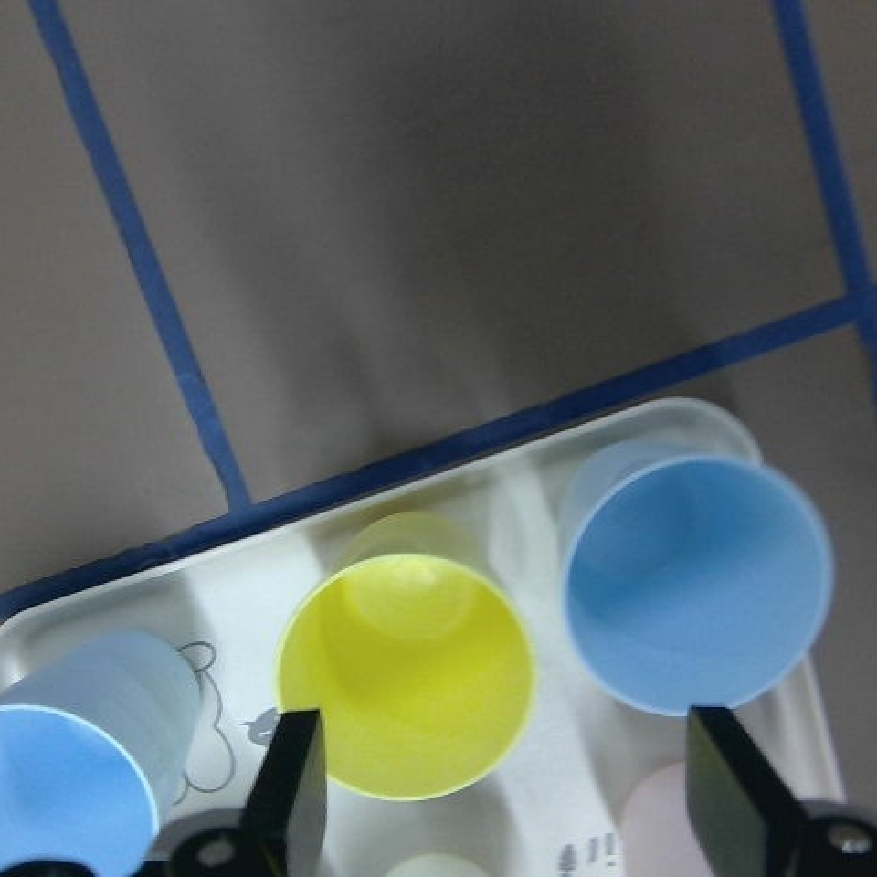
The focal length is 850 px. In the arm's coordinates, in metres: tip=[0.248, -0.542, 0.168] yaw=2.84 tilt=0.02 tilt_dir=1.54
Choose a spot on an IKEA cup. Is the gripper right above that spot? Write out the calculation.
IKEA cup: pixel (698, 574)
Spot straight below the gripper: (472, 542)
Error right in the picture ≈ 0.080 m
Error up in the picture ≈ -0.010 m
Picture right, in the arm's axes = (cos(yaw), sin(yaw)) = (cos(2.84), sin(2.84)) = (-0.955, 0.297)
Picture up, in the arm's axes = (-sin(yaw), cos(yaw)) = (-0.297, -0.955)
Move = error right · picture right + error up · picture up = 0.080 · (-0.955, 0.297) + (-0.010) · (-0.297, -0.955) = (-0.073, 0.033) m
Goal = tip + move = (0.248, -0.542) + (-0.073, 0.033) = (0.175, -0.509) m
Distance to move = √((-0.073)² + 0.033²) = 0.080 m
Lined up (within 0.02 m)? 0.080 ≥ 0.02, so no
